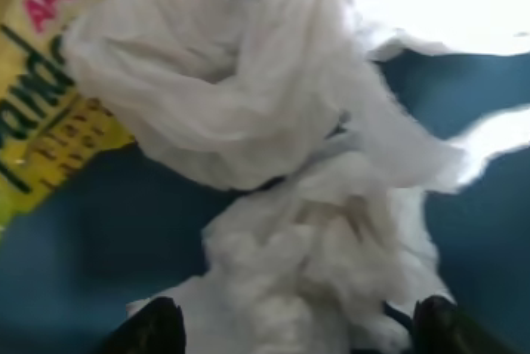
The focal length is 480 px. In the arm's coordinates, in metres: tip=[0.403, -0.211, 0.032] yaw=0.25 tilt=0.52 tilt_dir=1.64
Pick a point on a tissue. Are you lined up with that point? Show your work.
Tissue: at (307, 182)
Going straight down, the gripper lands at: (289, 316)
Offset right in the picture ≈ 0.004 m
Offset up in the picture ≈ 0.027 m
Picture right, in the arm's axes = (cos(yaw), sin(yaw)) = (cos(0.25), sin(0.25)) = (0.969, 0.247)
Picture up, in the arm's axes = (-sin(yaw), cos(yaw)) = (-0.247, 0.969)
Move = offset right × picture right + offset up × picture up = 0.004 × (0.969, 0.247) + 0.027 × (-0.247, 0.969) = (-0.003, 0.027) m
New position = tip + move = (0.403, -0.211) + (-0.003, 0.027) = (0.400, -0.184) m
Length of the move = √((-0.003)² + 0.027²) = 0.027 m
Lined up (within 0.02 m)? 0.027 ≥ 0.02, so no
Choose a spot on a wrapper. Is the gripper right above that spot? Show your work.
Wrapper: at (12, 79)
Going straight down, the gripper lands at: (289, 316)
Offset right in the picture ≈ -0.063 m
Offset up in the picture ≈ 0.050 m
Picture right, in the arm's axes = (cos(yaw), sin(yaw)) = (cos(0.25), sin(0.25)) = (0.969, 0.247)
Picture up, in the arm's axes = (-sin(yaw), cos(yaw)) = (-0.247, 0.969)
Move = offset right × picture right + offset up × picture up = -0.063 × (0.969, 0.247) + 0.050 × (-0.247, 0.969) = (-0.073, 0.033) m
New position = tip + move = (0.403, -0.211) + (-0.073, 0.033) = (0.330, -0.178) m
Length of the move = √((-0.073)² + 0.033²) = 0.080 m
Lined up (within 0.02 m)? 0.080 ≥ 0.02, so no
